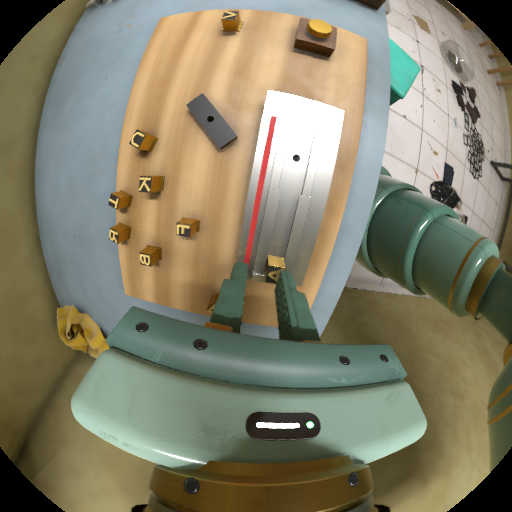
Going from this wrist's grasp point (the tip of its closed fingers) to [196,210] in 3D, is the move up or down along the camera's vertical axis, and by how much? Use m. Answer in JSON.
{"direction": "up", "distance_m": 0.063}

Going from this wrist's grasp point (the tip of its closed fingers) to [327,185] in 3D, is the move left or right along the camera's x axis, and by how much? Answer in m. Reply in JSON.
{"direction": "right", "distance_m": 0.059}

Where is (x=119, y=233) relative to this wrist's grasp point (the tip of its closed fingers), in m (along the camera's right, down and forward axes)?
(-0.155, -0.042, 0.023)

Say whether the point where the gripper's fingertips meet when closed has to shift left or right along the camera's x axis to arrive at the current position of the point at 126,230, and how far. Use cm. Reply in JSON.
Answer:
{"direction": "left", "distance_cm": 15.5}

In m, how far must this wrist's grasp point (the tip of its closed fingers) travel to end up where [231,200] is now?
0.082

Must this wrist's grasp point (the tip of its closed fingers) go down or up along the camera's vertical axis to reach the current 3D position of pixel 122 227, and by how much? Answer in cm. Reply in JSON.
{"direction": "up", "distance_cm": 5.0}

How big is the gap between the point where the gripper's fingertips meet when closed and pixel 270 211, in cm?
5.6

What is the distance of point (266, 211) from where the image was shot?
160mm

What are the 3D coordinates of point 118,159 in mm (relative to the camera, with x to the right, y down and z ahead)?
(-158, -111, 162)

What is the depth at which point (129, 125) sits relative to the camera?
14.6 centimetres

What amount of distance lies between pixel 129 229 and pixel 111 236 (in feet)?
0.079

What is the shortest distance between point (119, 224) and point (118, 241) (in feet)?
0.077

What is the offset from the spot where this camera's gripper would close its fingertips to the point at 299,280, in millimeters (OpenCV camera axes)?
(40, 8, 40)

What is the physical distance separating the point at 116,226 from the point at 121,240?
18 mm

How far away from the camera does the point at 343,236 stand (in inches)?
8.08

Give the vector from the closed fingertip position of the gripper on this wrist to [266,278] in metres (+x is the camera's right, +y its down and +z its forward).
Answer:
(0.005, 0.003, 0.015)

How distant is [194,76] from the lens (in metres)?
0.128

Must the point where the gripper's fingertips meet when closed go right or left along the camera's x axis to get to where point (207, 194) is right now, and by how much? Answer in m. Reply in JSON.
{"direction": "left", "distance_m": 0.053}

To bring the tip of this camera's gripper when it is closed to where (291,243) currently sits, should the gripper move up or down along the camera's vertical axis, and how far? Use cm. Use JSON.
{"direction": "up", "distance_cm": 2.8}

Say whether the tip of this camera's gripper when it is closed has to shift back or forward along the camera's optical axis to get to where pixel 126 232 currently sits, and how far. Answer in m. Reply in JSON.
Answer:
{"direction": "forward", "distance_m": 0.038}
